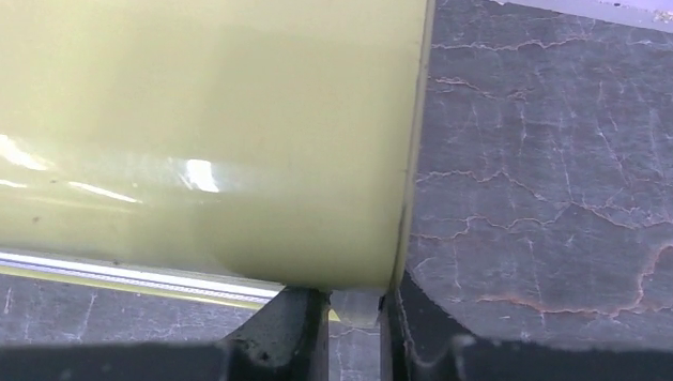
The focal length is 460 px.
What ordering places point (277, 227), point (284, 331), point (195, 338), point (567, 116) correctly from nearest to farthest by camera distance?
point (284, 331) → point (277, 227) → point (195, 338) → point (567, 116)

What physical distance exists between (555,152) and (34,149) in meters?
0.235

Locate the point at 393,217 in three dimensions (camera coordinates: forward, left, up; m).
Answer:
(0.103, -0.013, -0.006)

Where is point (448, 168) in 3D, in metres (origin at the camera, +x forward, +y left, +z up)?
(0.248, -0.061, 0.012)

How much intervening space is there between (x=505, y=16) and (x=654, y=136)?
11.0cm

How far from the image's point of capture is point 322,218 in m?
0.102

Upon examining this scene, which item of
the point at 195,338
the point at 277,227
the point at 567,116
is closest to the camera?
the point at 277,227

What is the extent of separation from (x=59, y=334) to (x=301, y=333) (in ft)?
0.668

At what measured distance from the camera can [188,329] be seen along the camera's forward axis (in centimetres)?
22.7

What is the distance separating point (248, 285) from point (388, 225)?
38 millimetres

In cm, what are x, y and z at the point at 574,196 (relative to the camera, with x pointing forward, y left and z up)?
(23.9, -12.7, -0.3)

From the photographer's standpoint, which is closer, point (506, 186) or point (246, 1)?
point (246, 1)

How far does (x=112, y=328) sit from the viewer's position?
0.230 meters

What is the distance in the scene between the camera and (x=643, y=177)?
241mm

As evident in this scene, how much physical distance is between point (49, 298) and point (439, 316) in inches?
8.73

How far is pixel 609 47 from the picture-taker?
26.8cm

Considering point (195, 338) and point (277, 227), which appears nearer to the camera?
point (277, 227)

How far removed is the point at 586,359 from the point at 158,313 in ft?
0.754

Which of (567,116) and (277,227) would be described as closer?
(277,227)

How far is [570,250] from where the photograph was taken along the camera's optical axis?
22.9 centimetres

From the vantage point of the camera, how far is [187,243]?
10.6cm

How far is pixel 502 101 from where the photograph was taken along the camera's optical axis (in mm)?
260

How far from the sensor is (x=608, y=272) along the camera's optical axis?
0.225m
